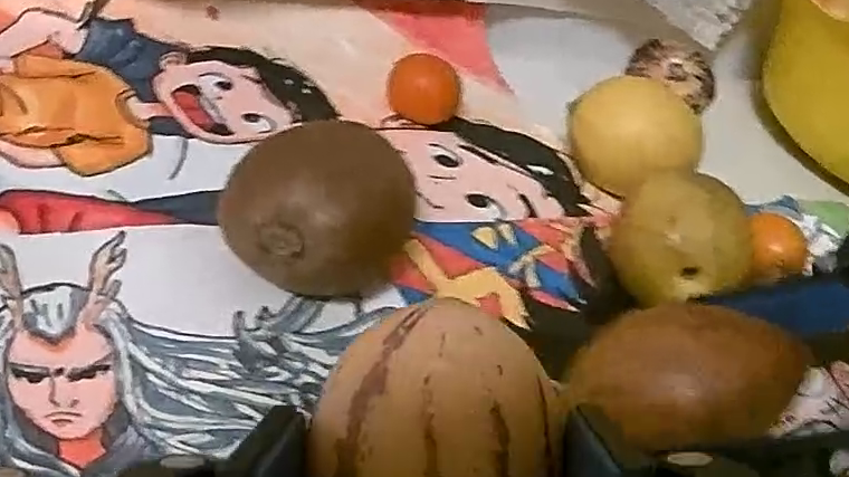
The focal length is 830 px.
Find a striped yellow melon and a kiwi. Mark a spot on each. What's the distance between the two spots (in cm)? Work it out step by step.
Striped yellow melon: at (436, 435), depth ≈ 14.2 cm
Kiwi: at (317, 208), depth ≈ 22.8 cm
Difference in the image plane ≈ 5.3 cm
Depth difference = 22.8 - 14.2 = 8.6 cm
Distance = √(difference in the image plane² + depth difference²) = √(5.3² + 8.6²) = 10.1 cm
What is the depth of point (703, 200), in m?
0.28
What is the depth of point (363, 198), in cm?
23.6
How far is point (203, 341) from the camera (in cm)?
22.0
